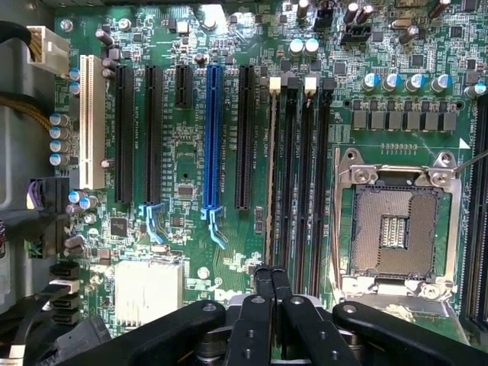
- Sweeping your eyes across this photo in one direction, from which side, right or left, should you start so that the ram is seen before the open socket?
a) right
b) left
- b
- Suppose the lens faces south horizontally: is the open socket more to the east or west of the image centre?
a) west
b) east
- a
